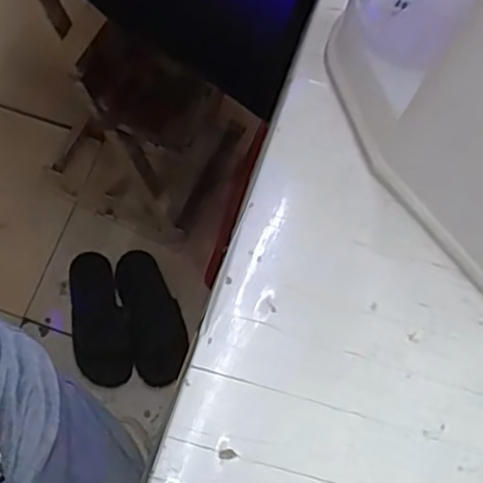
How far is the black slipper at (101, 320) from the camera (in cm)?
122.7
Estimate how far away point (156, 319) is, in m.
1.186
